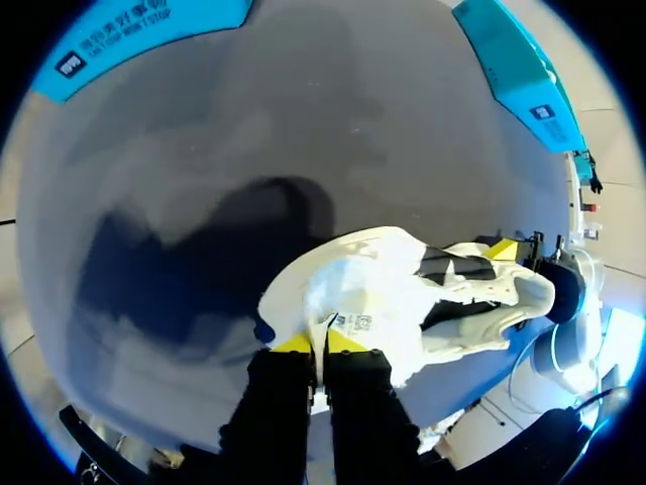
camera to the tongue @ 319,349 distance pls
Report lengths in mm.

Approx. 98mm.

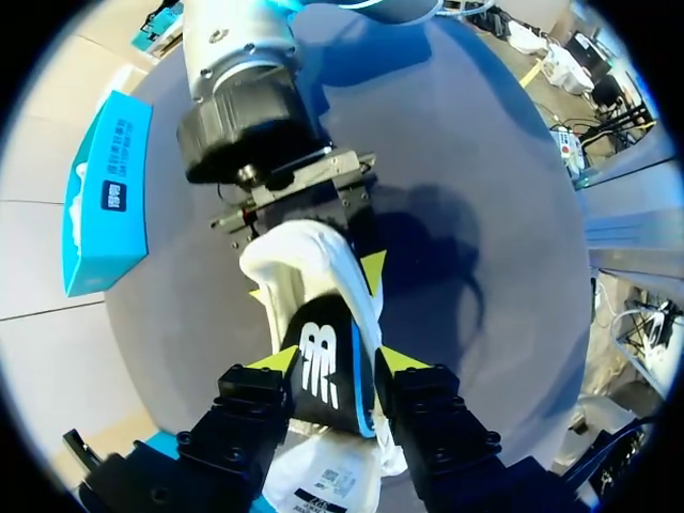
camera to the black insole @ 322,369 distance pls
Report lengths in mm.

Approx. 120mm.

